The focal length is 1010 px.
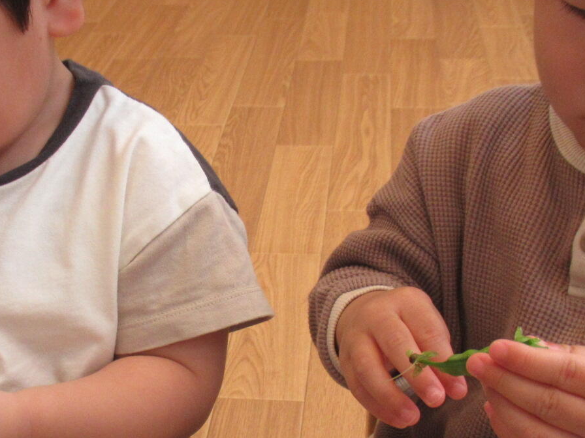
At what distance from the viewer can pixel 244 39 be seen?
373cm

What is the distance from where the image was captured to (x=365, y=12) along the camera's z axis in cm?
395

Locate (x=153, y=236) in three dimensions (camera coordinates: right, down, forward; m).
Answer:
(-0.13, 0.02, 0.93)

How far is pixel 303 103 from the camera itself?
3226 millimetres

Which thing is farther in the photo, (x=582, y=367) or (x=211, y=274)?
(x=211, y=274)

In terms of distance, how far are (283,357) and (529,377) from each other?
1.56m

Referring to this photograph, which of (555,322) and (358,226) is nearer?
(555,322)

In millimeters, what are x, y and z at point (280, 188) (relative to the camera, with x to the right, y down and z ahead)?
(-35, -80, 2754)

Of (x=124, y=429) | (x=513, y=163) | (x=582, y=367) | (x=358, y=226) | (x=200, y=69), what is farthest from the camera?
(x=200, y=69)

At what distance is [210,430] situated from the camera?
2016 millimetres

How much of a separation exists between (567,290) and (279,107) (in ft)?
7.58

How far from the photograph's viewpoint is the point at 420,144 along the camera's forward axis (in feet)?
3.57

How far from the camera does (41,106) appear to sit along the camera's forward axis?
96 centimetres

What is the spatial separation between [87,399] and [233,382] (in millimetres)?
1319

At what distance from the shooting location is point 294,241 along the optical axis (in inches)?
99.3

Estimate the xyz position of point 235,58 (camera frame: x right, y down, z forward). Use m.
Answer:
(-0.20, -0.56, 3.57)

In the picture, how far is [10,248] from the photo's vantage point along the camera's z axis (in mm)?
940

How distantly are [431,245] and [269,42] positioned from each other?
8.96 feet

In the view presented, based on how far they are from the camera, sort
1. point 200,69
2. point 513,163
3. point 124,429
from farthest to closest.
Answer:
point 200,69 → point 513,163 → point 124,429

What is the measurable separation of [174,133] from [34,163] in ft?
0.47

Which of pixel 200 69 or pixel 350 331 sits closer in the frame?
pixel 350 331

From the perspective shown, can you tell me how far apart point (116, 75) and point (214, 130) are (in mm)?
549

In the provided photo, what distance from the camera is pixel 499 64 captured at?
3.45m
